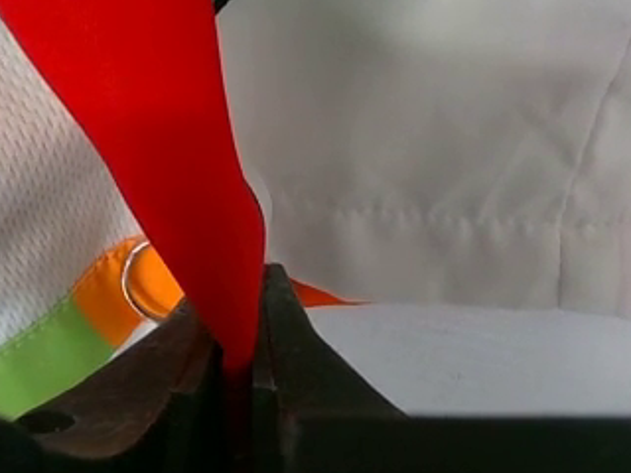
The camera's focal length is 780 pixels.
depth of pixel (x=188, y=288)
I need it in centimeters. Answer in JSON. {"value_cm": 10.6}
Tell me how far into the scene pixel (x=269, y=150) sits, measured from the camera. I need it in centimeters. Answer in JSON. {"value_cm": 14.9}
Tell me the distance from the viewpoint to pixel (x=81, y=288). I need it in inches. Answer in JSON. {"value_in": 5.8}
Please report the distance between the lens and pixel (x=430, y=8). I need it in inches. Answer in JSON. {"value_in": 5.2}
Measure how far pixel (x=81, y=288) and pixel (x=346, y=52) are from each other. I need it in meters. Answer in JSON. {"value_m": 0.067}
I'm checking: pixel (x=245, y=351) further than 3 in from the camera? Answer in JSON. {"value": true}
